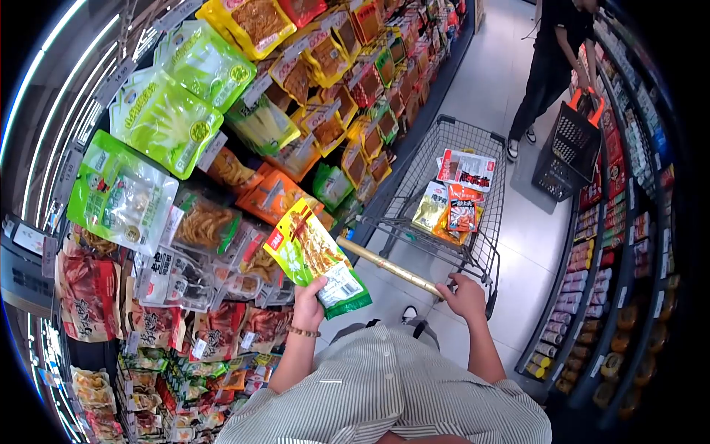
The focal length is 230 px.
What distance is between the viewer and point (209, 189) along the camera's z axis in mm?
727

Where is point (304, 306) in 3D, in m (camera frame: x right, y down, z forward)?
(-0.076, 0.172, 0.443)

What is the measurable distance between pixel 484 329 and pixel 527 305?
1256mm

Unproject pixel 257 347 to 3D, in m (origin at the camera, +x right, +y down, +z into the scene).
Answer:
(-0.494, 0.725, 1.122)

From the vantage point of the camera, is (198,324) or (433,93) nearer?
(198,324)

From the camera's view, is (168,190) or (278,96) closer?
(168,190)

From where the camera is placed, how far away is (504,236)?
1.305 m

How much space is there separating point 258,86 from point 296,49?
0.572ft

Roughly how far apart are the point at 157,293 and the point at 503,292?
1895 mm

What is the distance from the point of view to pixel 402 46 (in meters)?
1.076

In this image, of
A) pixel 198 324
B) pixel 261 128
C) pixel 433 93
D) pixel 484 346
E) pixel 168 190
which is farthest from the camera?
pixel 433 93

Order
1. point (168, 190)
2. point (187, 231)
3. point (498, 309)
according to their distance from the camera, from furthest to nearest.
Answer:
point (498, 309), point (187, 231), point (168, 190)

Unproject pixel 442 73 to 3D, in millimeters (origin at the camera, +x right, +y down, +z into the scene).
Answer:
(1009, -1500, 1741)

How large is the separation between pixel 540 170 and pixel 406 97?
3.777 feet

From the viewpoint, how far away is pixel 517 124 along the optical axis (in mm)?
1170

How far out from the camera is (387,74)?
1060 millimetres

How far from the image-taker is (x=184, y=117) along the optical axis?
0.395 m

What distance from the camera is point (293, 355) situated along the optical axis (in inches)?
16.59

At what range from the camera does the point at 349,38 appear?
743 millimetres

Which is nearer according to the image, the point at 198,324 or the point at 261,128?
the point at 261,128

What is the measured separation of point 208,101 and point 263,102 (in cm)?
20.1

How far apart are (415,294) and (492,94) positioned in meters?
2.082

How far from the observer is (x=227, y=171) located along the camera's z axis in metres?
0.685
